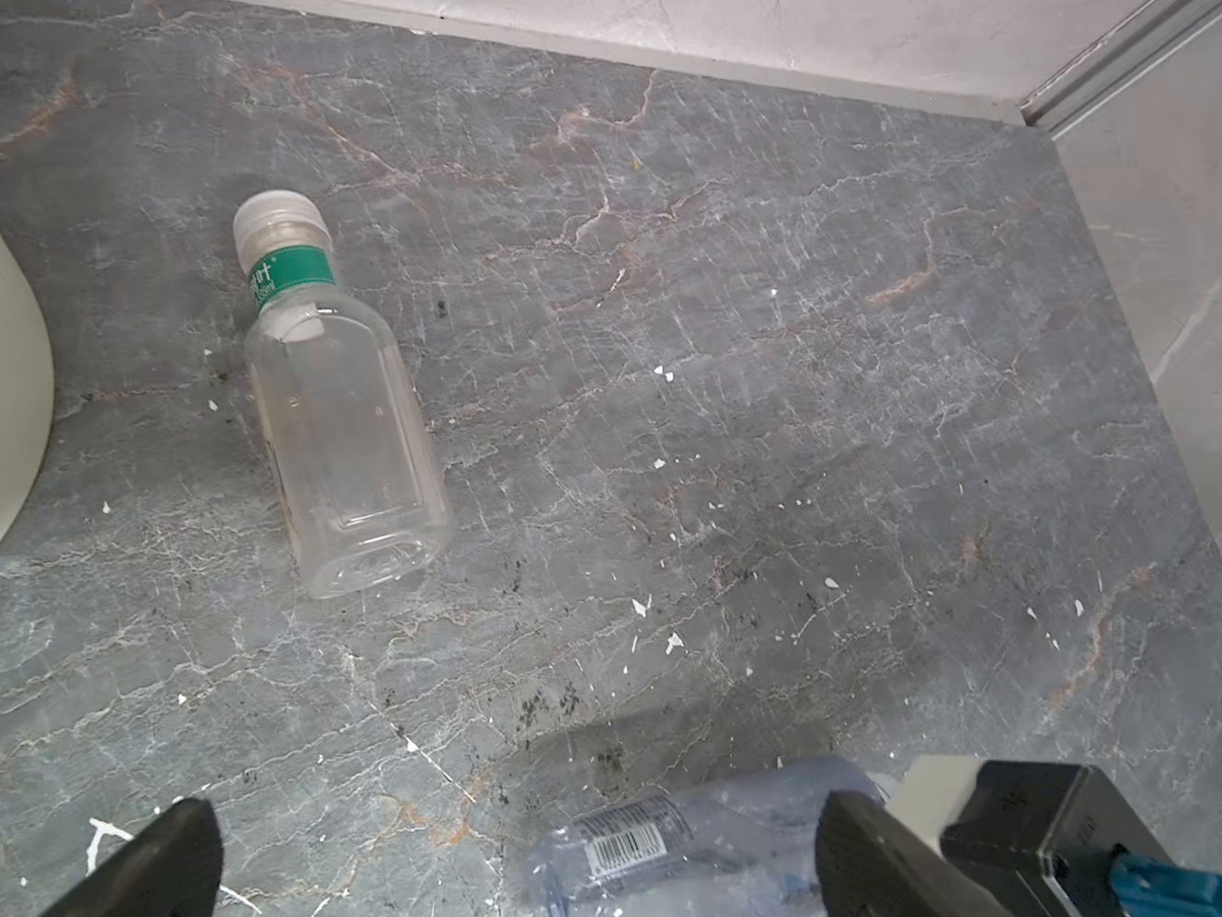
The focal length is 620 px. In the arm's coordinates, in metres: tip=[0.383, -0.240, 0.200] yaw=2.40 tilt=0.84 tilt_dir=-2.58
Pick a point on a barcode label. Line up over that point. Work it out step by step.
Barcode label: at (626, 844)
Where the gripper would land: (387, 766)
Error right in the image ≈ 0.089 m
Error up in the image ≈ -0.026 m
Image right, in the arm's axes = (cos(yaw), sin(yaw)) = (cos(2.40), sin(2.40)) = (-0.737, 0.675)
Image up, in the arm's axes = (-sin(yaw), cos(yaw)) = (-0.675, -0.737)
Move = error right × image right + error up × image up = 0.089 × (-0.737, 0.675) + (-0.026) × (-0.675, -0.737) = (-0.048, 0.079) m
Goal = tip + move = (0.383, -0.240) + (-0.048, 0.079) = (0.335, -0.161) m
Length of the move = √((-0.048)² + 0.079²) = 0.092 m
Lined up before moving (within 0.02 m)? 0.092 ≥ 0.02, so no
